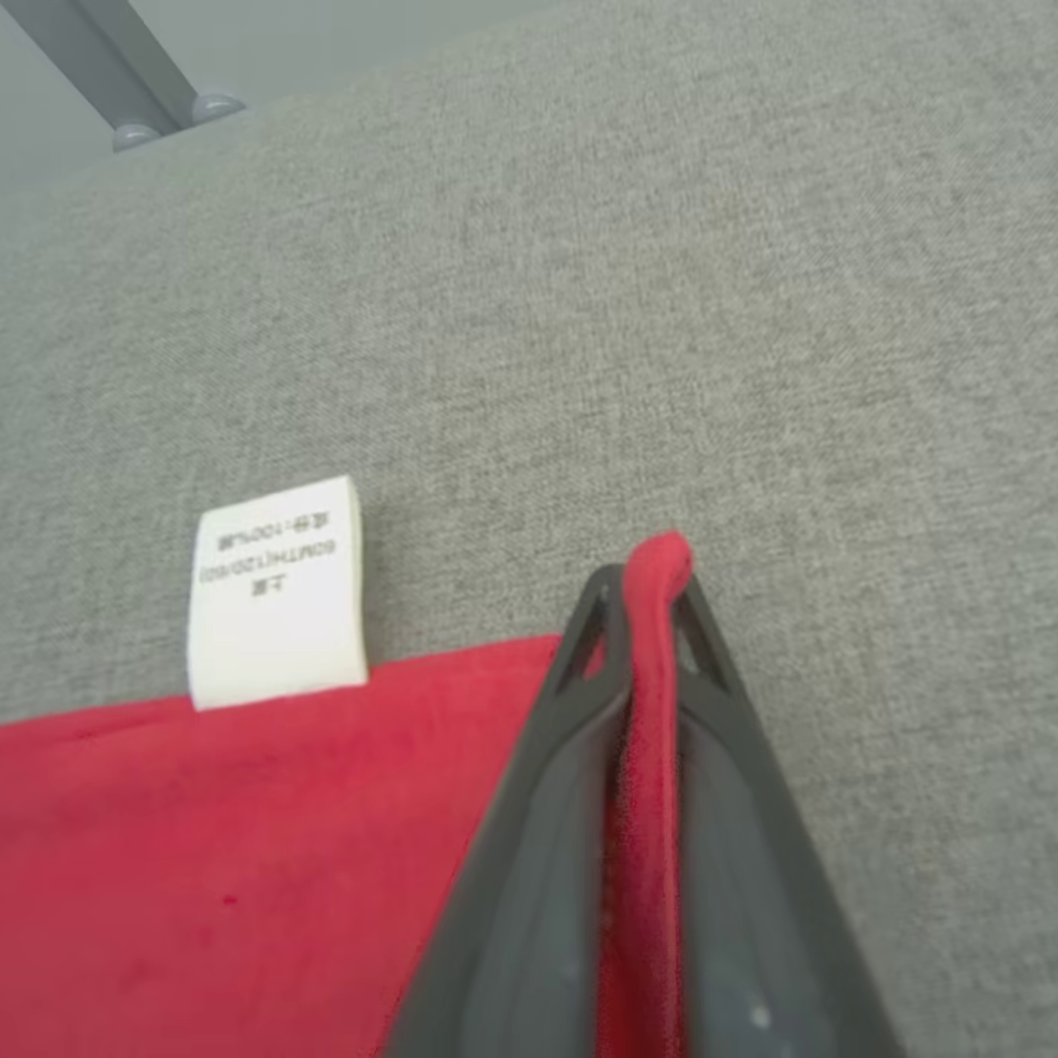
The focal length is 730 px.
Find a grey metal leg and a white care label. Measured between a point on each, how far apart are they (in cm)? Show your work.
Grey metal leg: pixel (115, 74), depth ~ 47.1 cm
White care label: pixel (278, 589), depth ~ 10.8 cm
Difference in the image plane ~ 42.2 cm
Depth difference = 47.1 - 10.8 = 36.3 cm
Distance = sqrt(difference in the image plane**2 + depth difference**2) = sqrt(42.2**2 + 36.3**2) = 55.7 cm
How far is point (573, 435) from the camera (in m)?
0.126
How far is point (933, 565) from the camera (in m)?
0.103
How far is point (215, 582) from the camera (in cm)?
10.9
